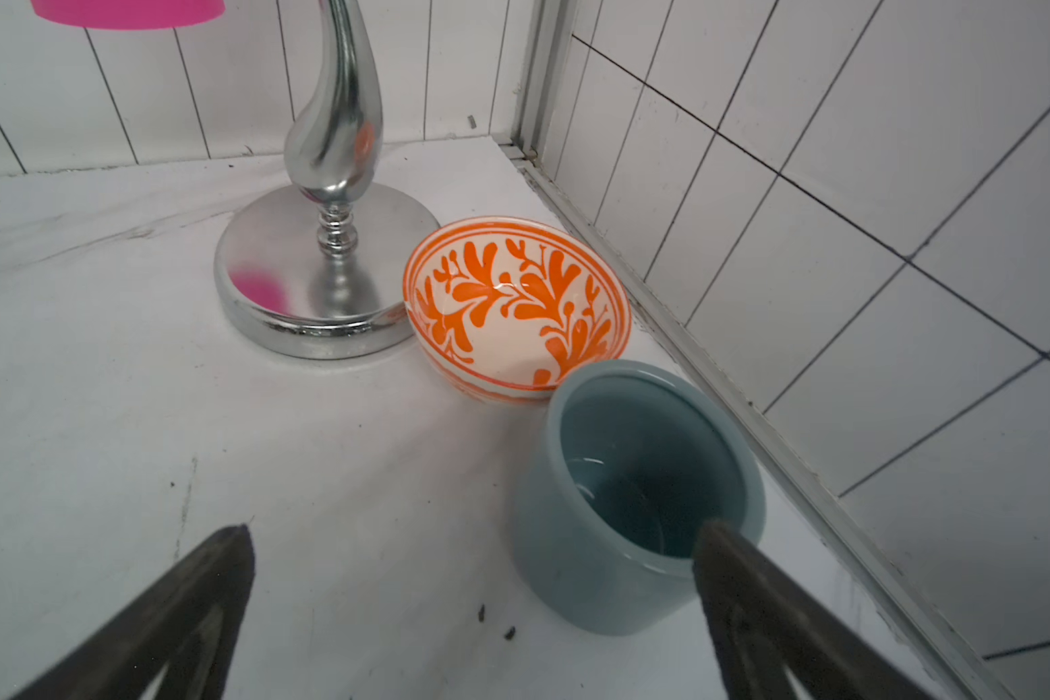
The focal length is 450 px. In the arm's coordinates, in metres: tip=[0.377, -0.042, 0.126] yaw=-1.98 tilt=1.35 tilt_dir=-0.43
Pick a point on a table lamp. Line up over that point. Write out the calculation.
Table lamp: at (330, 282)
Where the gripper would land: (436, 694)
Error right in the image ≈ -0.079 m
Error up in the image ≈ 0.179 m
Image right, in the arm's axes = (cos(yaw), sin(yaw)) = (cos(-1.98), sin(-1.98)) = (-0.398, -0.917)
Image up, in the arm's axes = (-sin(yaw), cos(yaw)) = (0.917, -0.398)
Move = error right × image right + error up × image up = -0.079 × (-0.398, -0.917) + 0.179 × (0.917, -0.398) = (0.196, 0.001) m
New position = tip + move = (0.377, -0.042) + (0.196, 0.001) = (0.573, -0.041) m
Distance to move = √(0.196² + 0.001²) = 0.196 m
Lined up already (within 0.02 m)? 0.196 ≥ 0.02, so no
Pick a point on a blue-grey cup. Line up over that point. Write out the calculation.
Blue-grey cup: at (576, 562)
Where the gripper would land: (436, 694)
Error right in the image ≈ 0.044 m
Error up in the image ≈ 0.026 m
Image right, in the arm's axes = (cos(yaw), sin(yaw)) = (cos(-1.98), sin(-1.98)) = (-0.398, -0.917)
Image up, in the arm's axes = (-sin(yaw), cos(yaw)) = (0.917, -0.398)
Move = error right × image right + error up × image up = 0.044 × (-0.398, -0.917) + 0.026 × (0.917, -0.398) = (0.006, -0.051) m
New position = tip + move = (0.377, -0.042) + (0.006, -0.051) = (0.383, -0.093) m
Distance to move = √(0.006² + (-0.051)²) = 0.051 m
Lined up already (within 0.02 m)? 0.051 ≥ 0.02, so no
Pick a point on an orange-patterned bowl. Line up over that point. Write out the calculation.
Orange-patterned bowl: at (512, 305)
Where the gripper would land: (436, 694)
Error right in the image ≈ 0.035 m
Error up in the image ≈ 0.171 m
Image right, in the arm's axes = (cos(yaw), sin(yaw)) = (cos(-1.98), sin(-1.98)) = (-0.398, -0.917)
Image up, in the arm's axes = (-sin(yaw), cos(yaw)) = (0.917, -0.398)
Move = error right × image right + error up × image up = 0.035 × (-0.398, -0.917) + 0.171 × (0.917, -0.398) = (0.143, -0.100) m
New position = tip + move = (0.377, -0.042) + (0.143, -0.100) = (0.520, -0.142) m
Distance to move = √(0.143² + (-0.100)²) = 0.174 m
Lined up already (within 0.02 m)? 0.174 ≥ 0.02, so no
